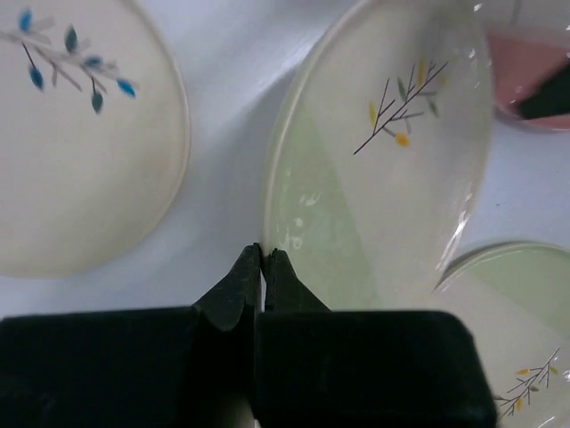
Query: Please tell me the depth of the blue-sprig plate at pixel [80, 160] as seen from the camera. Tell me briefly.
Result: 22.9 cm or so.
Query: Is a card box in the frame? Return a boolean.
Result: false
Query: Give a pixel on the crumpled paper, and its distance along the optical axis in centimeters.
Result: This photo doesn't show any crumpled paper.
